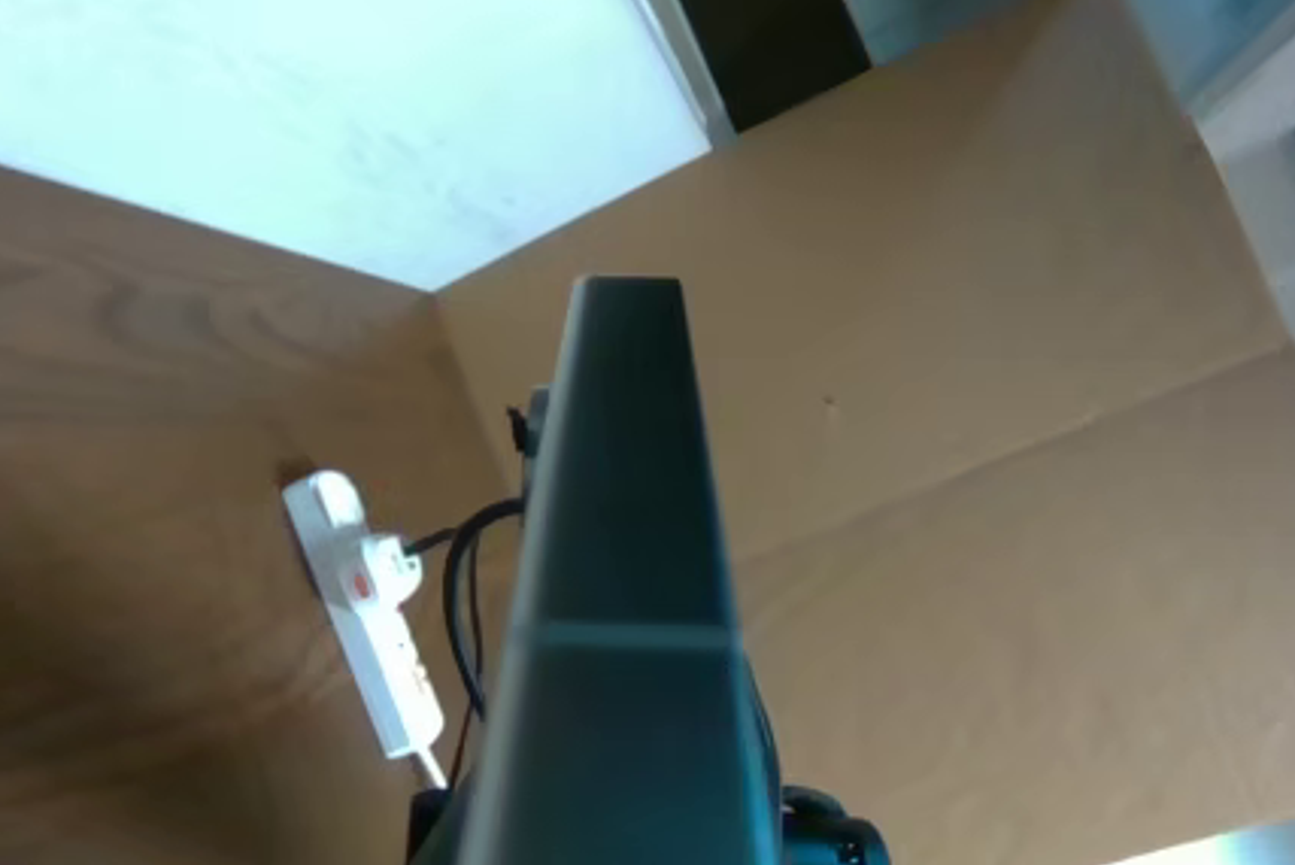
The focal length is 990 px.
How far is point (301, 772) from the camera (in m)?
0.590
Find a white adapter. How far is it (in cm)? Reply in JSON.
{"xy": [365, 569], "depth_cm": 66.0}
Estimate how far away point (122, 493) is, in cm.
54.4
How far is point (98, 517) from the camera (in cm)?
52.0
